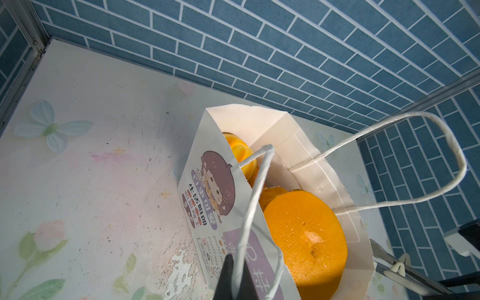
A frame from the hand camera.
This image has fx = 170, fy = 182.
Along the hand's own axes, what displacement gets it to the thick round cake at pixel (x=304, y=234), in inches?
2.8in right; 1.8in down; 2.2in forward
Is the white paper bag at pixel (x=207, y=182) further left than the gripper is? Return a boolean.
true
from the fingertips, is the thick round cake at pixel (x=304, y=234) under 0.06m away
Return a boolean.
false
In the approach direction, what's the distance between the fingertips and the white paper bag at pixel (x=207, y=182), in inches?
~4.0in
